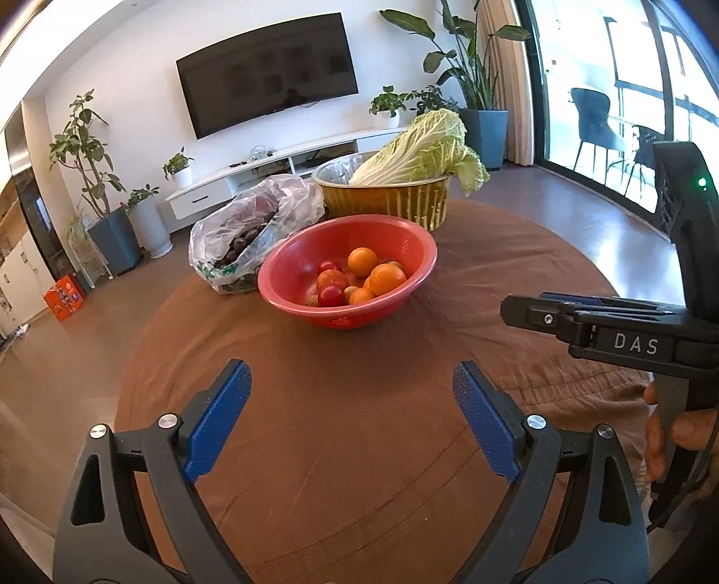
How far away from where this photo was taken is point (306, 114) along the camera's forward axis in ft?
6.188

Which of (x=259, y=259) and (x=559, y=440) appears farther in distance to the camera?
(x=259, y=259)

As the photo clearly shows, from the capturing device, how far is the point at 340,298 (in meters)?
0.281

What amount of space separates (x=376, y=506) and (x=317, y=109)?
7.710 feet

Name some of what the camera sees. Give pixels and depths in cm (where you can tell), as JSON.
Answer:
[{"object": "red bowl", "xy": [405, 245], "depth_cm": 33.4}, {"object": "napa cabbage", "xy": [427, 148], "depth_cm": 33.9}, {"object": "clear plastic bag", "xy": [243, 234]}, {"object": "gold basket", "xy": [405, 202], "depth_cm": 36.6}, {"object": "brown cloth", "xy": [360, 404], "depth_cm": 21.6}]

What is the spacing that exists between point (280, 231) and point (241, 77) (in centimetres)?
206.1

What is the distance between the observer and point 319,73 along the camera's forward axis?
166.6 centimetres

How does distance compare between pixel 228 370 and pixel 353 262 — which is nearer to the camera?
pixel 228 370

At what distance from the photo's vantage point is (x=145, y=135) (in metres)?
1.565

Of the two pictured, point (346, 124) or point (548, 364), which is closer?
point (548, 364)

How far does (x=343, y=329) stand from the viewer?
289 millimetres

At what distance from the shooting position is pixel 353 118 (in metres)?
1.959

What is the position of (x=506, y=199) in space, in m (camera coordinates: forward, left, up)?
(1.624, -1.069, 0.608)

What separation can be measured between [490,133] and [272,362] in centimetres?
236.7

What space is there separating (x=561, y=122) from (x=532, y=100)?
35.8 cm

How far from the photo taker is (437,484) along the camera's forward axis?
0.150 metres

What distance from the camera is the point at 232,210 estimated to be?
44.4 cm

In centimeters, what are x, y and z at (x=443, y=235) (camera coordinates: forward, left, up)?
(40.6, -14.3, 8.1)
